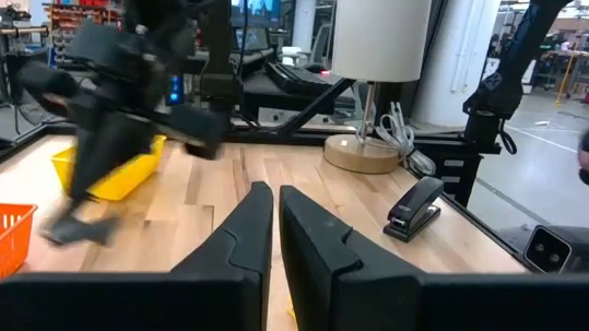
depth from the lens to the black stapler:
42.7 cm
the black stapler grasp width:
4.6 cm
